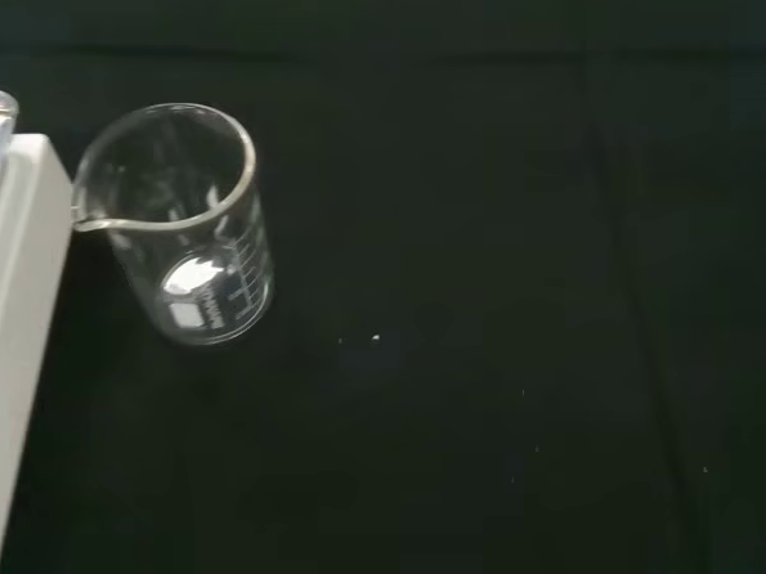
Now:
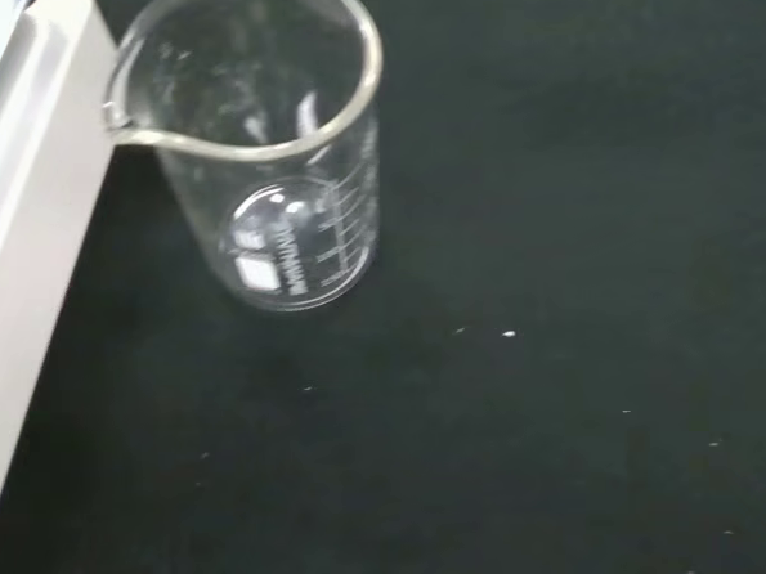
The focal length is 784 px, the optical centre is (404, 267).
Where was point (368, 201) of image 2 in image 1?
[261, 253]
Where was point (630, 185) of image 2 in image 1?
[453, 226]
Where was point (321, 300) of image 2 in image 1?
[236, 332]
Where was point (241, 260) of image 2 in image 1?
[173, 306]
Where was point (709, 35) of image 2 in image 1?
[501, 115]
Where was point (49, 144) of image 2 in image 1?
[27, 242]
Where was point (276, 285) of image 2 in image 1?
[201, 322]
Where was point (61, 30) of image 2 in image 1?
[27, 161]
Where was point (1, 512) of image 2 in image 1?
[14, 511]
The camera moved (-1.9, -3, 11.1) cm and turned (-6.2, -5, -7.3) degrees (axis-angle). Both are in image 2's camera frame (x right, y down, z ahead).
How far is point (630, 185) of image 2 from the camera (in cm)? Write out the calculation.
Same point in image 1: (453, 226)
Lens distortion: small
With the camera's turn undone = (453, 226) rotated by (6.2, 5, 7.3) degrees = (533, 151)
Parallax in x = 533 - 630 = -97 px
Pixels from centre = 533 - 404 = 129 px
Depth = (focal length * move right - pixels from centre * move ahead) / parallax = (784 * (-1.9) - 129 * 11.1) / (-97) = (-1489.6 - 1431.9) / (-97) = -2921.5 / (-97) = 30.1 cm
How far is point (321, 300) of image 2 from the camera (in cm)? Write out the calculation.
Same point in image 1: (236, 332)
Lens distortion: small
With the camera's turn undone = (236, 332) rotated by (6.2, 5, 7.3) degrees = (305, 230)
Parallax in y = 230 - 300 = -70 px
Pixels from centre = 230 - 267 = -37 px
Depth = (focal length * move down - pixels from centre * move ahead) / parallax = (784 * (-3) - (-37) * 11.1) / (-70) = (-2352 - (-410.7)) / (-70) = -1941.3 / (-70) = 27.7 cm
